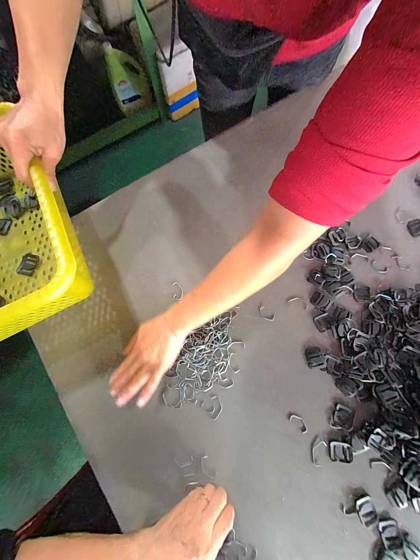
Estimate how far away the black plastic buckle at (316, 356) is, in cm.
35.7
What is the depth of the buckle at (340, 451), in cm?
32.8
